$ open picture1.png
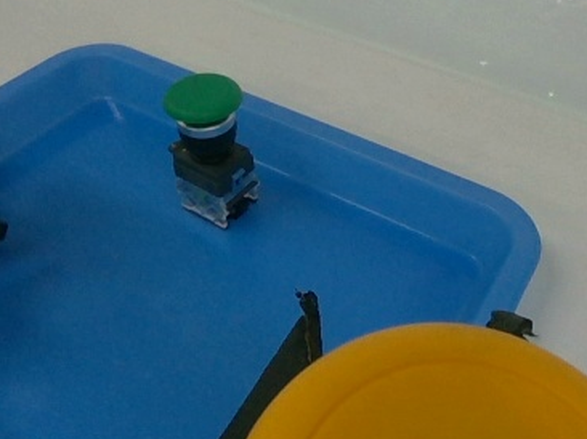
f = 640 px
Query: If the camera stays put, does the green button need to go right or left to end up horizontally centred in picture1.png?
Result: right
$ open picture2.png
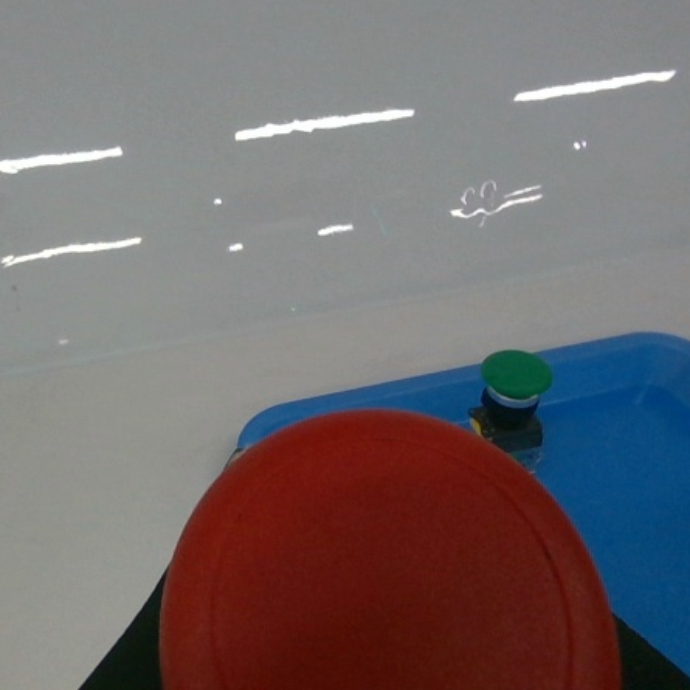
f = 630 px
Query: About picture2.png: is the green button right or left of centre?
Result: right
